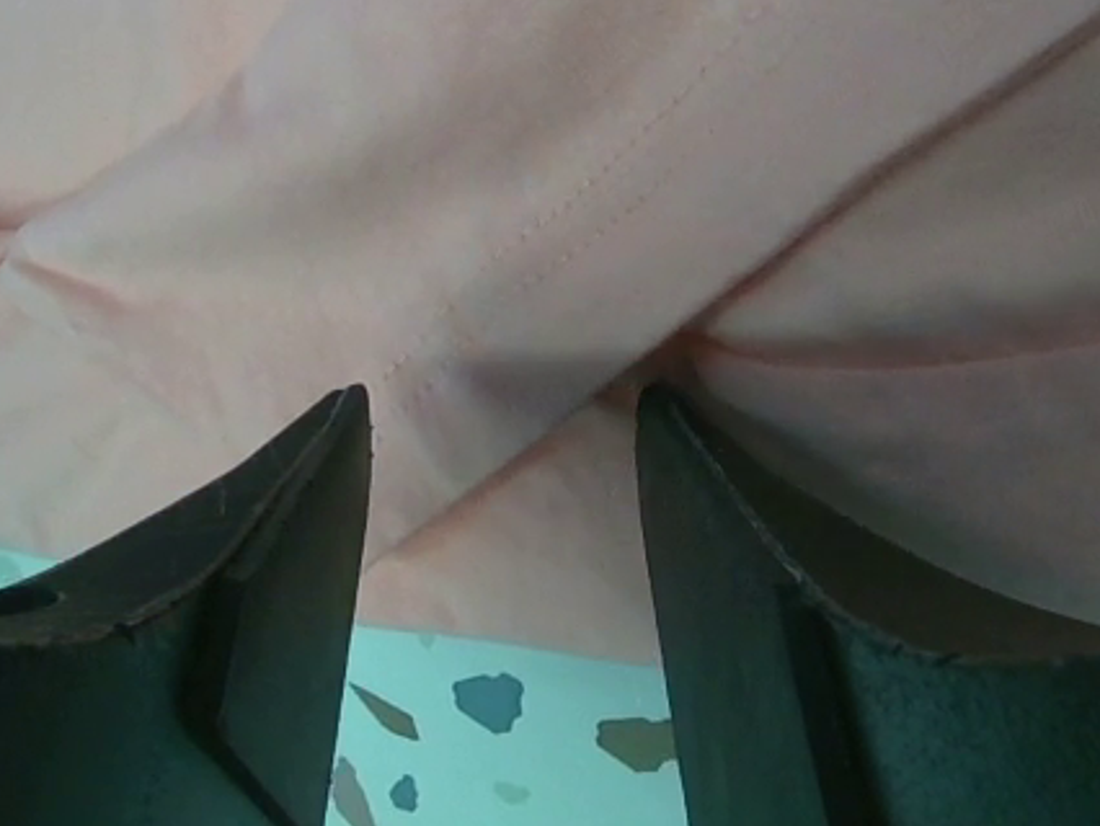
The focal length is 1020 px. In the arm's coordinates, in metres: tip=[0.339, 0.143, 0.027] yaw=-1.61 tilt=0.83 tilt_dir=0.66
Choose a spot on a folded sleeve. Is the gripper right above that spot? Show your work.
Folded sleeve: pixel (698, 151)
Spot straight below the gripper: (553, 389)
Error right in the picture ≈ 0.021 m
Error up in the picture ≈ 0.039 m
Picture right, in the arm's axes = (cos(yaw), sin(yaw)) = (cos(-1.61), sin(-1.61)) = (-0.039, -0.999)
Picture up, in the arm's axes = (-sin(yaw), cos(yaw)) = (0.999, -0.039)
Move = error right × picture right + error up × picture up = 0.021 × (-0.039, -0.999) + 0.039 × (0.999, -0.039) = (0.038, -0.023) m
Goal = tip + move = (0.339, 0.143) + (0.038, -0.023) = (0.377, 0.120) m
Distance to move = √(0.038² + (-0.023)²) = 0.044 m
Lined up (within 0.02 m)? 0.044 ≥ 0.02, so no
